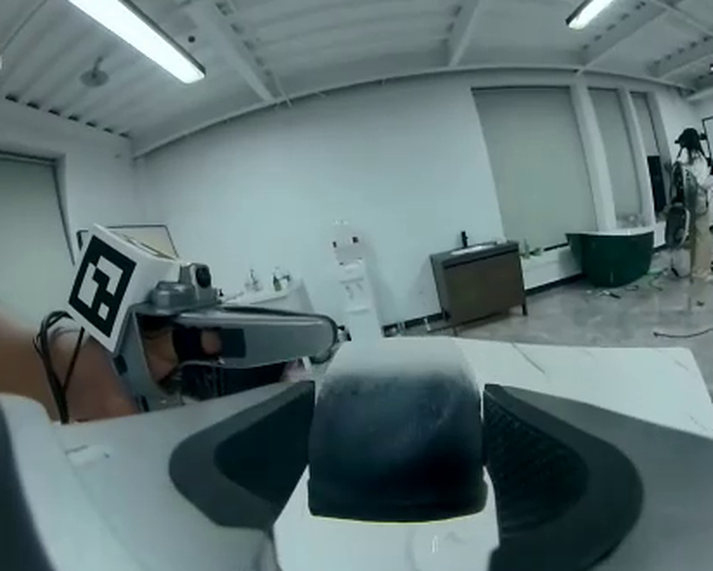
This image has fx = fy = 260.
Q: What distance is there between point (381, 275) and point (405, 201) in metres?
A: About 0.85 metres.
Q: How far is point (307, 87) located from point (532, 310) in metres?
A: About 3.36 metres.
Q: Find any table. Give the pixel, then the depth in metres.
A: (616, 384), 0.37 metres
